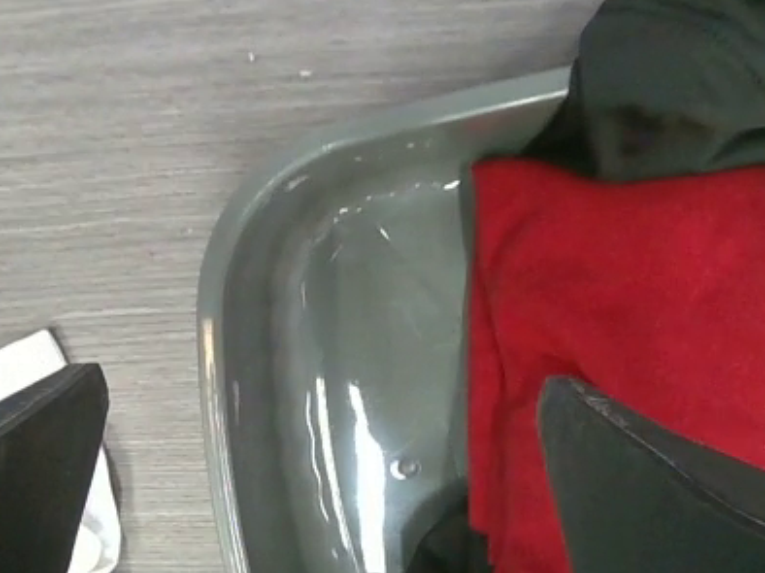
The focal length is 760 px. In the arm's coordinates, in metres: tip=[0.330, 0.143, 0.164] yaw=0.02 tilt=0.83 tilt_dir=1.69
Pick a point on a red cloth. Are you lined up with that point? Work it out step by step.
Red cloth: pixel (762, 309)
Spot straight below the gripper: (364, 328)
Gap right in the picture ≈ 0.126 m
Gap up in the picture ≈ 0.012 m
Picture right, in the arm's axes = (cos(yaw), sin(yaw)) = (cos(0.02), sin(0.02)) = (1.000, 0.020)
Picture up, in the arm's axes = (-sin(yaw), cos(yaw)) = (-0.020, 1.000)
Move = gap right * picture right + gap up * picture up = 0.126 * (1.000, 0.020) + 0.012 * (-0.020, 1.000) = (0.126, 0.015) m
Target = tip + move = (0.330, 0.143) + (0.126, 0.015) = (0.456, 0.158) m
Distance to move = sqrt(0.126^2 + 0.015^2) = 0.127 m
Lined up (within 0.02 m)? 0.127 >= 0.02, so no
